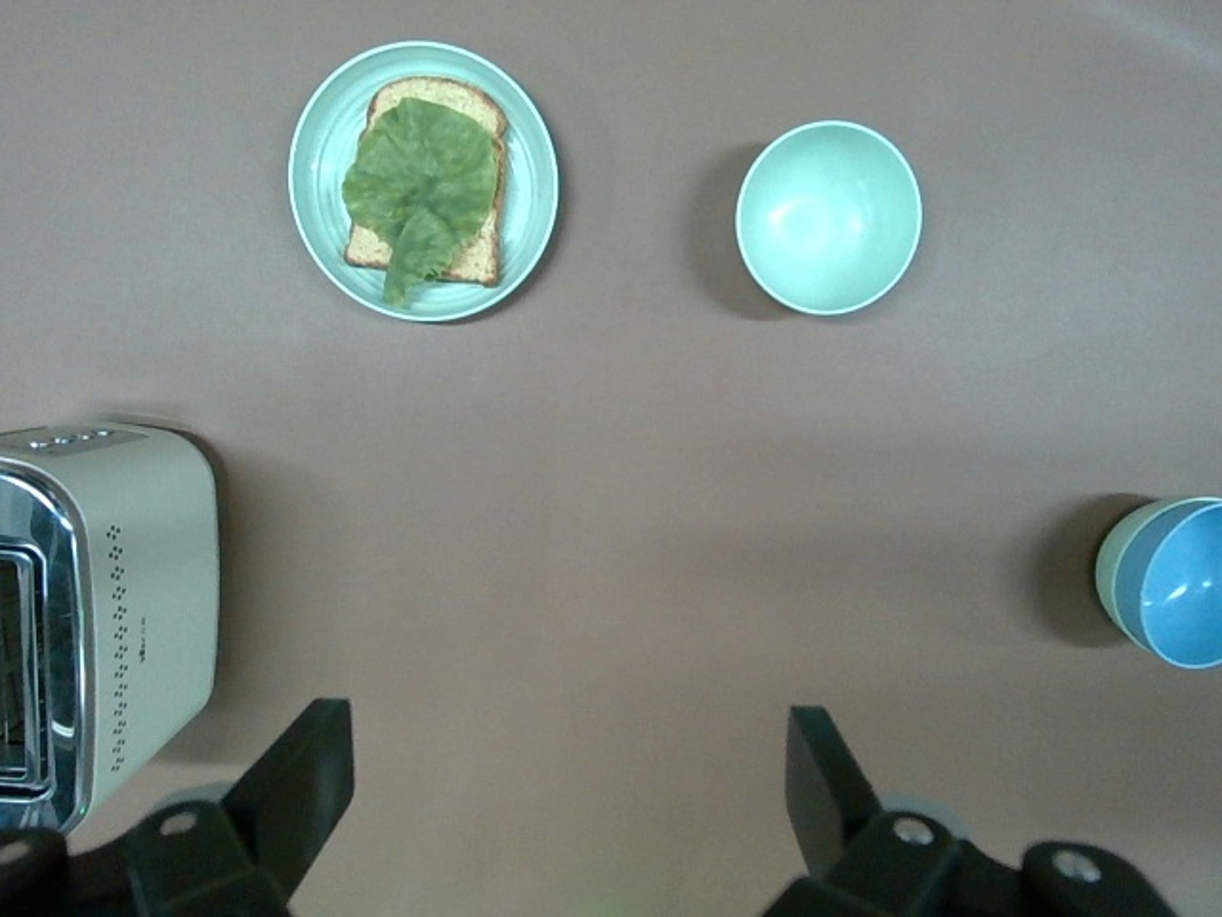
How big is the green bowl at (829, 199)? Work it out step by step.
Physical size: about 13.5 cm
Edge pixels: (828, 121), (828, 314)
Size in the image = 314 - 121 = 193 px
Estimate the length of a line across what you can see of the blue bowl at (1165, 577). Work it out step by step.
Physical size: about 11.8 cm
Edge pixels: (1158, 503), (1158, 656)
Size in the image = 656 - 503 = 153 px
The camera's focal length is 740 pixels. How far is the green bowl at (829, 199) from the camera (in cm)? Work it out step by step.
Distance from the camera = focal length * physical size / size in the image = 740 * 13.5 / 193 = 51.8 cm
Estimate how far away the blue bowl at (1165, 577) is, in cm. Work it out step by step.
Distance from the camera = focal length * physical size / size in the image = 740 * 11.8 / 153 = 57.1 cm
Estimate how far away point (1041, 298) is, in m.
0.597
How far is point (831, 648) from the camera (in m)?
0.639
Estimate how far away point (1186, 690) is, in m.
0.654
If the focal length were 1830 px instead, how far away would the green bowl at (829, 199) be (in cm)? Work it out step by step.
Distance from the camera = focal length * physical size / size in the image = 1830 * 13.5 / 193 = 128.0 cm
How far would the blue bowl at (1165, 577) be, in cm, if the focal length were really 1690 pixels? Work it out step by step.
Distance from the camera = focal length * physical size / size in the image = 1690 * 11.8 / 153 = 130.3 cm
